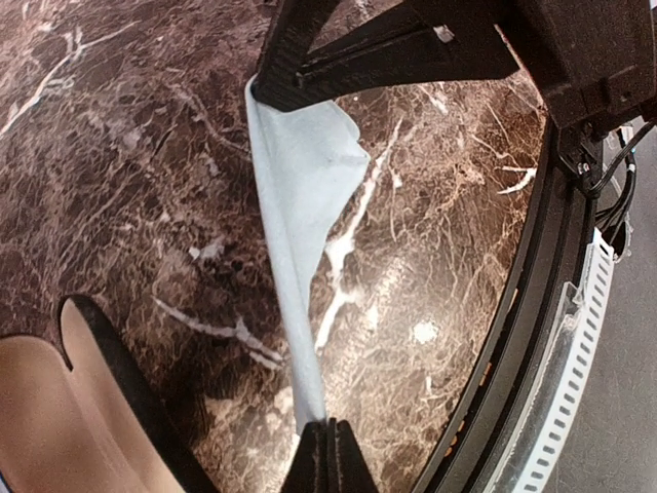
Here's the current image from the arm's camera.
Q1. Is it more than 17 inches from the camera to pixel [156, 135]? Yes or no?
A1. No

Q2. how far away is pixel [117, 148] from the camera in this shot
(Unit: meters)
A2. 0.170 meters

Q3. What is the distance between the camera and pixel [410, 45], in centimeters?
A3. 9.4 centimeters

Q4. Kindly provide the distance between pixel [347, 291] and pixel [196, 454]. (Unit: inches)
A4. 4.7 inches

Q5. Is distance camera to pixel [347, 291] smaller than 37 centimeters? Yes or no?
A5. Yes

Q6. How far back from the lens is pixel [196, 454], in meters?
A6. 0.151 meters

